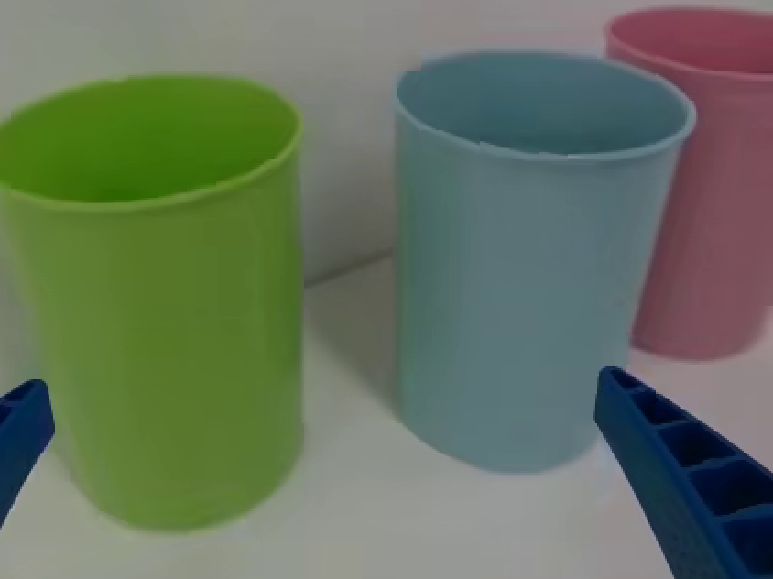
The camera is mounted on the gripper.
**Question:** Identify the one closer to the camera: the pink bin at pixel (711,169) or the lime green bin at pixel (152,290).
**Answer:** lime green bin

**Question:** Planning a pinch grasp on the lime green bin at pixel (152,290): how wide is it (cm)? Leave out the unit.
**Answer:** 14.8

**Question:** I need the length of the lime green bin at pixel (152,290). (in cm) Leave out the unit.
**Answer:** 26.4

